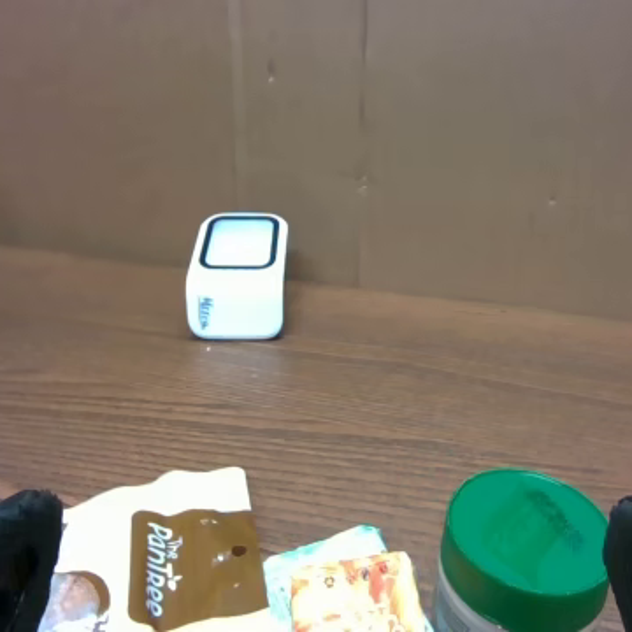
Ignoring sideways offset, the packet near (x=158, y=564) is ahead of the fingertips along the gripper's pointing direction by 13 centimeters.
The lateral shift required before the jaws line up with the packet near (x=158, y=564) is 9 centimeters left.
